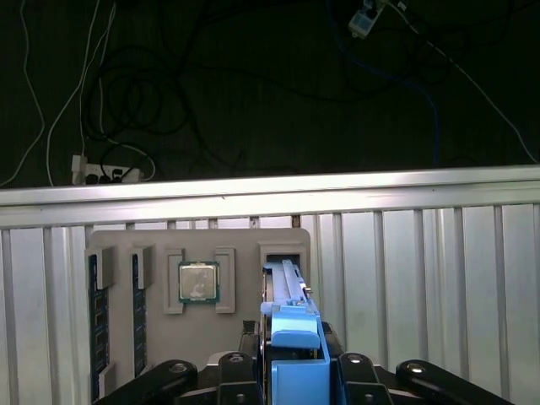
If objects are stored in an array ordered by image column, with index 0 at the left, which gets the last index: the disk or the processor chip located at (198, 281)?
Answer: The disk
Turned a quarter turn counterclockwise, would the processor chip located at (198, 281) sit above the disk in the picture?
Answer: No
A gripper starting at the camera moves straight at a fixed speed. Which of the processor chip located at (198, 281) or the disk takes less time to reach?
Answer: The disk
